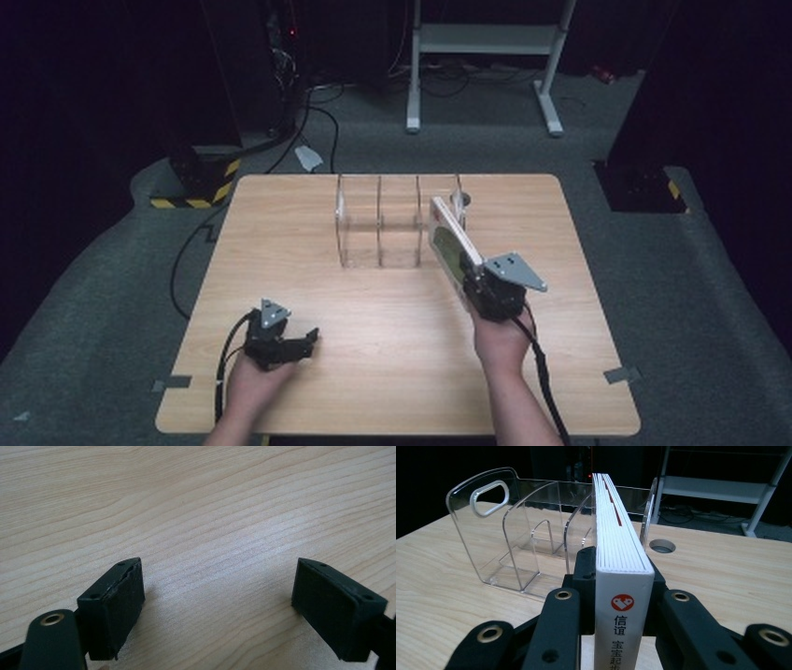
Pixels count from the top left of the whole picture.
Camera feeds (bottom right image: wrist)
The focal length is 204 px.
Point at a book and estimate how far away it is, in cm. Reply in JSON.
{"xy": [620, 553], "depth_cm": 7.4}
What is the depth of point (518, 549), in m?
0.267
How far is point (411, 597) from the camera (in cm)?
30.5
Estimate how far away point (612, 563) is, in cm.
6.8
